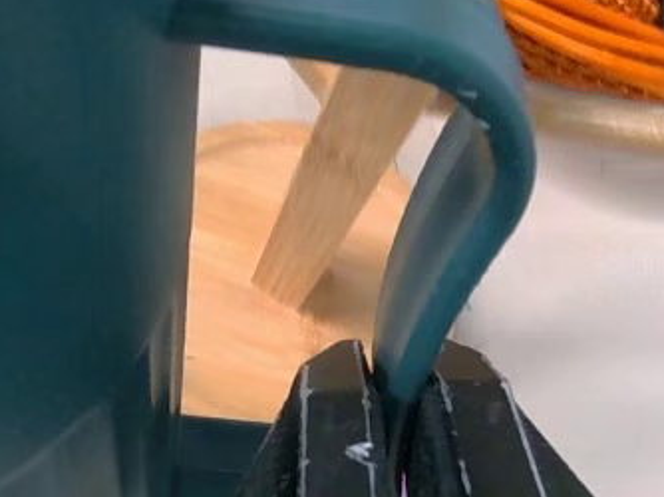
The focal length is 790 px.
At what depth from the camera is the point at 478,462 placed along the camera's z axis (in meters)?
0.068

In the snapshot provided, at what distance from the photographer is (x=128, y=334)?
73mm

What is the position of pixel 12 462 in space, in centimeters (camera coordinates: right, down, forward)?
(-2.8, 1.9, 6.8)

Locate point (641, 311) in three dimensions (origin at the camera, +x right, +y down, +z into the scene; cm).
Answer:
(10.4, 2.1, 26.8)

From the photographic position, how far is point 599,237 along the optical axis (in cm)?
27.7

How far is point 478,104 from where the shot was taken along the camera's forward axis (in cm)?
6.3

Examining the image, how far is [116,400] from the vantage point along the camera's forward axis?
7.6 centimetres

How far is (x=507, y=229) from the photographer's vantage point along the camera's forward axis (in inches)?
2.78

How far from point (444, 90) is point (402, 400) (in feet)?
0.108

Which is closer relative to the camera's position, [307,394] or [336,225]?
[307,394]

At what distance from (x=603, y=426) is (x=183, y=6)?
22.3cm

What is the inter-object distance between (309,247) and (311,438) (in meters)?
0.123

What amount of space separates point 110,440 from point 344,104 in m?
0.084

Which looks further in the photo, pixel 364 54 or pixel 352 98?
pixel 352 98

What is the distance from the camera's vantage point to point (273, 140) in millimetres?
250

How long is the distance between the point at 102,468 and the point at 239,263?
0.149 metres

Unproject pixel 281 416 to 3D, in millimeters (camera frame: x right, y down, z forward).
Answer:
(-5, 16, 75)

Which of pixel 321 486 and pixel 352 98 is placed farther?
pixel 352 98

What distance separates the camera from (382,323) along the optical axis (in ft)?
0.275

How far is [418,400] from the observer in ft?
0.261

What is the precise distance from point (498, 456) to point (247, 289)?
0.160 meters
